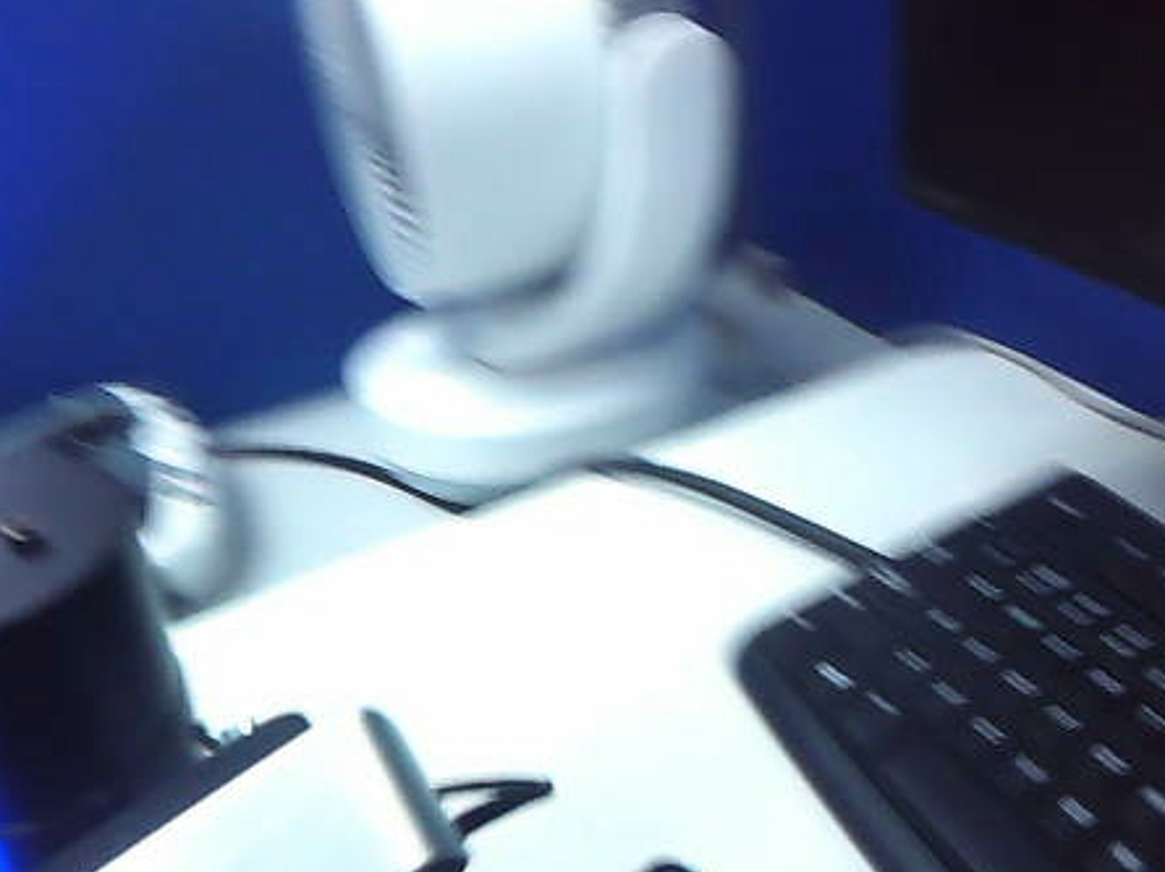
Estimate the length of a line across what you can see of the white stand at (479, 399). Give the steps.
True span ≈ 20.2 cm
Opposite edges: (354, 398), (707, 401)
Span in the image = √((707 − 354)² + (401 − 398)²) = 353 px
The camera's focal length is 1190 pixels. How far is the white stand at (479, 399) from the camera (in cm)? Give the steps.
Depth = focal length × true span / span in the image = 1190 × 20.2 / 353 = 68.1 cm
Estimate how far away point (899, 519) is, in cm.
49.7
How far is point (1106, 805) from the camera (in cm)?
34.0
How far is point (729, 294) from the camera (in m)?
0.827
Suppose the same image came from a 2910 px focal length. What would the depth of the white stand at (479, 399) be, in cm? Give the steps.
Depth = focal length × true span / span in the image = 2910 × 20.2 / 353 = 166.5 cm
